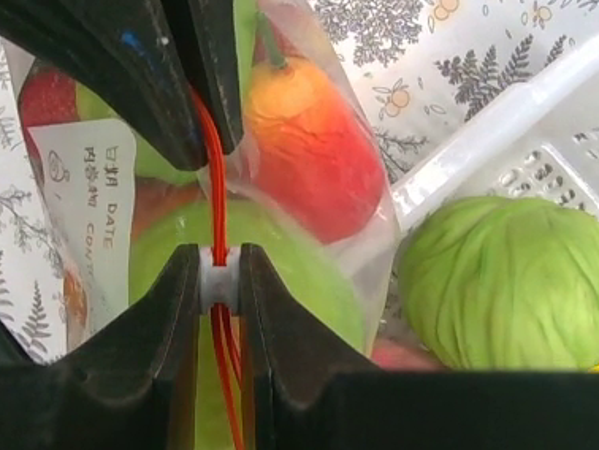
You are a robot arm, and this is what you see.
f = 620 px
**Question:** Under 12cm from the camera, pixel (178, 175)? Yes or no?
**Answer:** No

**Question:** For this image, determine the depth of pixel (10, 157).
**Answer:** Roughly 35.6cm

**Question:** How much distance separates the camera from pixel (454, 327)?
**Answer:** Roughly 28.3cm

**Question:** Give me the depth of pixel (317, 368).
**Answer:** Roughly 7.8cm

